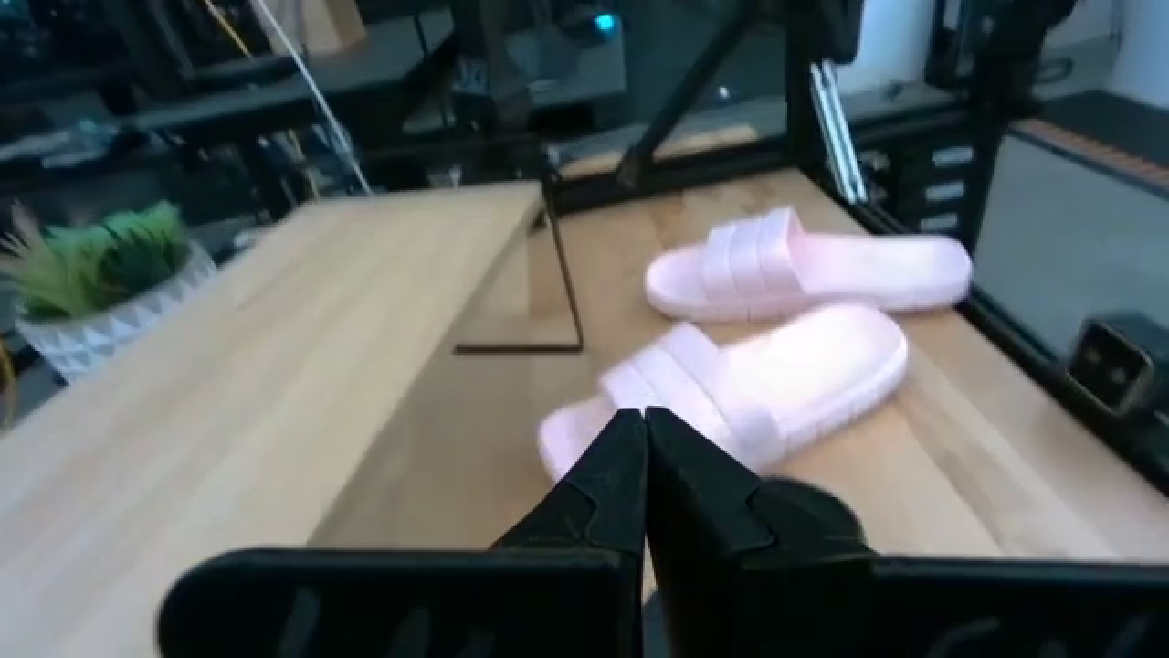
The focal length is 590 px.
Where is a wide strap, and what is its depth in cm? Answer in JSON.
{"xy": [749, 267], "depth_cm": 46.2}
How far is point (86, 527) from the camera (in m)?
0.218
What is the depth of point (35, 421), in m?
0.279
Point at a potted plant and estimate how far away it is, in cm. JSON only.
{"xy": [103, 275], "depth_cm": 43.0}
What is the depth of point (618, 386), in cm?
37.1
